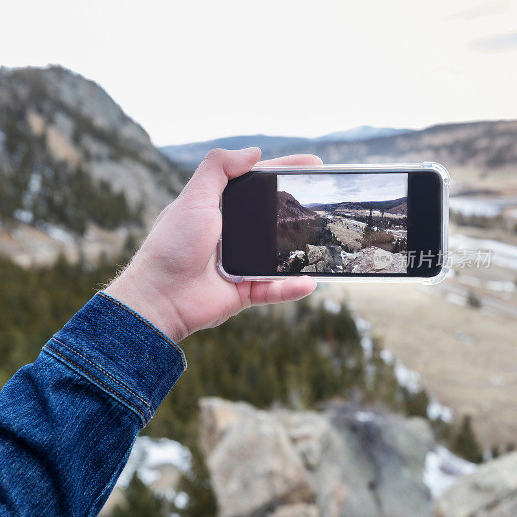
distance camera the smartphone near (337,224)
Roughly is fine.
42 cm
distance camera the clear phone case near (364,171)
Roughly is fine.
42 cm
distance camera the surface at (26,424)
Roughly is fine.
28 cm
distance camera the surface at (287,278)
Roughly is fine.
42 cm
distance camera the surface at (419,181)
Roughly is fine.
42 cm
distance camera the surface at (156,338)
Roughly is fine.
31 cm
